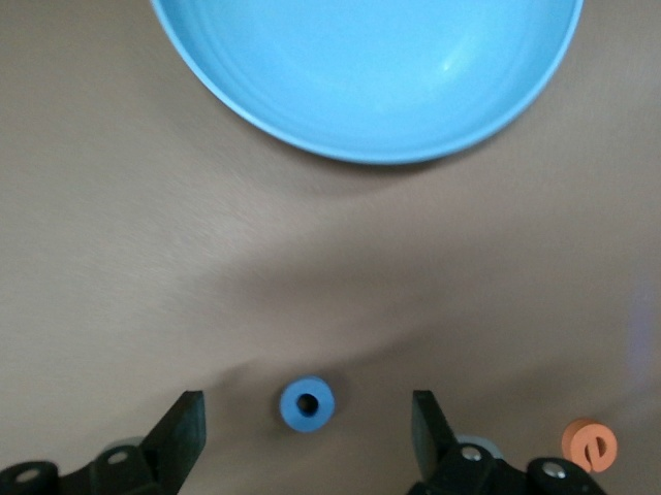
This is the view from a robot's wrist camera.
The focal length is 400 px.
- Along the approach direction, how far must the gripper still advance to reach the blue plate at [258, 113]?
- 2.6 centimetres
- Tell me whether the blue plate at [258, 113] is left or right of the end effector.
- left
